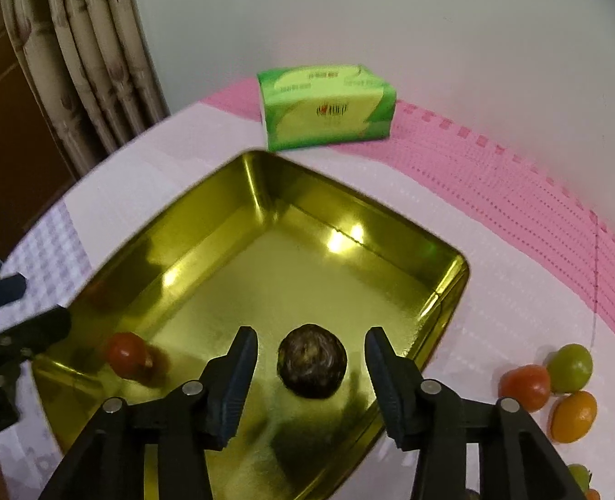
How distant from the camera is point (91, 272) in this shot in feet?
0.65

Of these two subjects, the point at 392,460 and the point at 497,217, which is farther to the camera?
the point at 497,217

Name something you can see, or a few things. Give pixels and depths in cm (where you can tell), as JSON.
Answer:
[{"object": "gold tray", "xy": [408, 243], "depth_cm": 16.4}, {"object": "dark round fruit", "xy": [312, 367], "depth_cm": 13.2}, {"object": "loose fruits", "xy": [554, 384]}]

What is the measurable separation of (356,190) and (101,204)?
27.4 cm

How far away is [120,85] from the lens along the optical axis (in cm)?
69.1

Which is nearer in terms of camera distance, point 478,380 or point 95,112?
point 478,380

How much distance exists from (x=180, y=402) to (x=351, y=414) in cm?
10.7

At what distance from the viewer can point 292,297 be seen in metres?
0.18

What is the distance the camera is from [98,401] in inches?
5.40

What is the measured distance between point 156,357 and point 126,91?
1.01 meters

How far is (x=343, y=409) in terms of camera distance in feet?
0.46

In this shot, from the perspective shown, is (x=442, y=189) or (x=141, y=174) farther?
(x=141, y=174)

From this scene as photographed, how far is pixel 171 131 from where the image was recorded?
326mm

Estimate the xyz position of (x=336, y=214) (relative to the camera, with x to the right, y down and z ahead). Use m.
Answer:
(0.020, -0.025, 0.197)

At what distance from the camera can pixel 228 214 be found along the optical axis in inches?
8.71

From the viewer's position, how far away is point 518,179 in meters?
0.24

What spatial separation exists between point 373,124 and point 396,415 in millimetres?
269

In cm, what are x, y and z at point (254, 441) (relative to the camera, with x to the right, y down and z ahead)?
(-3.0, 10.7, 13.0)
